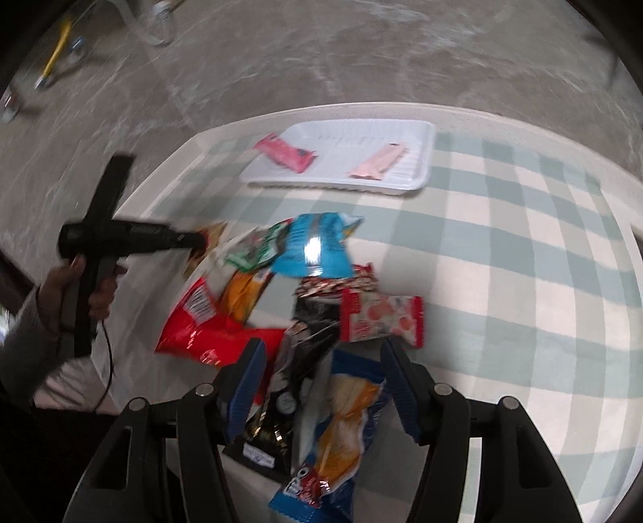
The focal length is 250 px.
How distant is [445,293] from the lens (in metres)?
0.197

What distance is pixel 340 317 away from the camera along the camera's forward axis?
184 mm

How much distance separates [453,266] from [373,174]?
155 millimetres

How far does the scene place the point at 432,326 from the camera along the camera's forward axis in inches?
7.27

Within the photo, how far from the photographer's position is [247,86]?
15.51 inches

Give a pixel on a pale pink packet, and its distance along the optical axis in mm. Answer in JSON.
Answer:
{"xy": [378, 165], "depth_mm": 297}

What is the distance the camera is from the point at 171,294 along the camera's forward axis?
11.33 inches

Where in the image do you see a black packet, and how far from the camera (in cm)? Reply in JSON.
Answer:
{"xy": [310, 346], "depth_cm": 17.1}

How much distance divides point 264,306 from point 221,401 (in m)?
0.172

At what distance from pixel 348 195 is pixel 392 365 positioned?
0.802 ft

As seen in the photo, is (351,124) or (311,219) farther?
(351,124)

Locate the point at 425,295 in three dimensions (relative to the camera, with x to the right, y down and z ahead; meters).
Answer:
(0.090, 0.016, 0.201)

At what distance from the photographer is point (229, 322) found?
7.93 inches

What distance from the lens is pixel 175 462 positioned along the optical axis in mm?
162

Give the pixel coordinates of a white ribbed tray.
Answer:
[414,177]

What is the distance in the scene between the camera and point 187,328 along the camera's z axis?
0.545 feet

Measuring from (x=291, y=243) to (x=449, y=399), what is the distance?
173mm

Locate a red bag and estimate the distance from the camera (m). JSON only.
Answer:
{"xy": [201, 322], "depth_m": 0.171}

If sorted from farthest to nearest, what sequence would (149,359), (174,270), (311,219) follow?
(174,270) → (149,359) → (311,219)

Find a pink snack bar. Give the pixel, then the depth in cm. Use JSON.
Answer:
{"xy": [285, 153], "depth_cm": 35.5}

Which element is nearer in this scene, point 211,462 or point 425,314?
point 211,462

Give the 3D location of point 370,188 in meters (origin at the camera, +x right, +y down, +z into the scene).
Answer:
(0.058, -0.106, 0.277)
